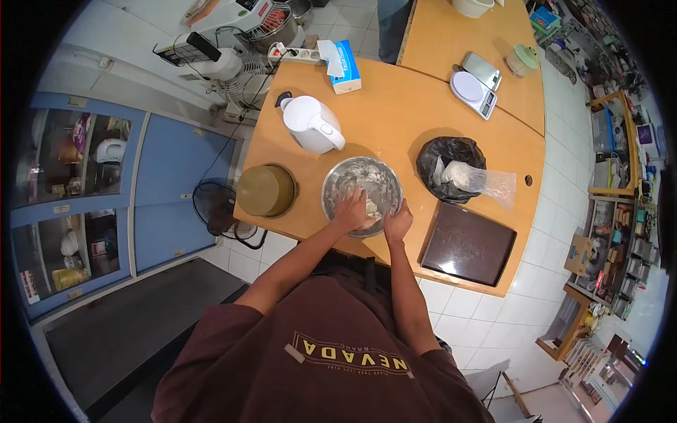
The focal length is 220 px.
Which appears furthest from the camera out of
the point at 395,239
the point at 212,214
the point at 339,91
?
the point at 212,214

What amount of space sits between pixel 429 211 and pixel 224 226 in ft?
3.99

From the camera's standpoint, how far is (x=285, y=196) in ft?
2.44

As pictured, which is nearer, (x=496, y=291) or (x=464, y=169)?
(x=464, y=169)

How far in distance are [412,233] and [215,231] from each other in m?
1.19

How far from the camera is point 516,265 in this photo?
0.65m

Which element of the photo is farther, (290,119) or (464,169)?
(464,169)

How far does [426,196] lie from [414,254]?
207 mm

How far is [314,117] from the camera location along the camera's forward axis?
1.642 ft

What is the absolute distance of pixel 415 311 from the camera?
420 millimetres

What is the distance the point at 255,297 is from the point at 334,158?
557 millimetres

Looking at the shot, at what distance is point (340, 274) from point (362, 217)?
0.549ft

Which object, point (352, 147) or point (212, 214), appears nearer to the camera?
point (352, 147)

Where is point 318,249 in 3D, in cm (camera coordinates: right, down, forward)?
(-5.4, 6.6, 47.9)

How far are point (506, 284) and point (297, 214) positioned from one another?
0.89m

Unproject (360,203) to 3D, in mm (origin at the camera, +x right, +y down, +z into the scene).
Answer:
(49, -46, 609)

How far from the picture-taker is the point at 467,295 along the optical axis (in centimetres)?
138.9

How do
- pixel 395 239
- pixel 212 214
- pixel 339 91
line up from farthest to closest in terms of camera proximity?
pixel 212 214 → pixel 339 91 → pixel 395 239

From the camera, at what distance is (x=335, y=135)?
1.762 ft

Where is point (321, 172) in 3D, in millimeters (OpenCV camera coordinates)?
(-73, -164, 744)

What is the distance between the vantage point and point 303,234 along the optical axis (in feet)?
2.46

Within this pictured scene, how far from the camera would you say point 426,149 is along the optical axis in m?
0.63

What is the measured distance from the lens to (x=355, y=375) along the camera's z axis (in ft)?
0.67
